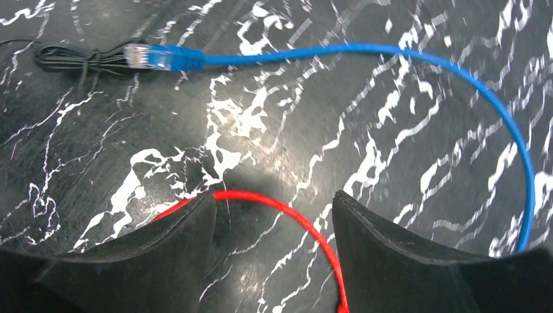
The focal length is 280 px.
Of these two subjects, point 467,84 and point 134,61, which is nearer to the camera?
point 134,61

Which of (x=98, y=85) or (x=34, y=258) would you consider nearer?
(x=34, y=258)

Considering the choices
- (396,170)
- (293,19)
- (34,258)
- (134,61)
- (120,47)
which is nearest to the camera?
(34,258)

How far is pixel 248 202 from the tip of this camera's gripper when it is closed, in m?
0.06

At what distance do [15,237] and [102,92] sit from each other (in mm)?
107

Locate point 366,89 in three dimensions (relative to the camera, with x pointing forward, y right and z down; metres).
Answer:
(0.230, 0.073, -0.057)

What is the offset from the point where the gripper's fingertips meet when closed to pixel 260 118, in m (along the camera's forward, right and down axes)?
(0.062, -0.004, -0.048)

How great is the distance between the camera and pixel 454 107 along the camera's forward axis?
24.9cm

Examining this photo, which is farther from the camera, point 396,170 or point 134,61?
point 396,170

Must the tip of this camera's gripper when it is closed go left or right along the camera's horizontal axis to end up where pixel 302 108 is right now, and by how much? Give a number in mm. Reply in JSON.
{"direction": "right", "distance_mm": 28}

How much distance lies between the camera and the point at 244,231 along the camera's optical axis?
210mm

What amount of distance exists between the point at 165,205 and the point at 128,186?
0.091 feet

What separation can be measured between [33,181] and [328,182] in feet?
0.66

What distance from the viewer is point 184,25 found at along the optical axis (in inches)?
7.79

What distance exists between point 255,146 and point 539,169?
279mm

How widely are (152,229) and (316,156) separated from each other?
15.1cm

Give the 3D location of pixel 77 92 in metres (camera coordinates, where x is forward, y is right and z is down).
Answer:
(0.184, -0.131, -0.044)

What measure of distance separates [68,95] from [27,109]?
0.03 m

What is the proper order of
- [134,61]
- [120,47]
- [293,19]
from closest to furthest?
1. [134,61]
2. [120,47]
3. [293,19]

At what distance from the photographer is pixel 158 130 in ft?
0.64

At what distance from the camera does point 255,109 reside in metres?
0.21

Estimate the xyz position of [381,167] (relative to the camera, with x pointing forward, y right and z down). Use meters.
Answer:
(0.234, 0.087, 0.007)

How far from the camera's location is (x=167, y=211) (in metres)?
0.20

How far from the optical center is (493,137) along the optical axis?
0.26m

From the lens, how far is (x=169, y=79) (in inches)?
7.73

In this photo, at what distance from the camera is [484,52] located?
256mm

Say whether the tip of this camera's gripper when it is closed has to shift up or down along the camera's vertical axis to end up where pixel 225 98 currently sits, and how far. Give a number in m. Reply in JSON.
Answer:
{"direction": "up", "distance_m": 0.062}
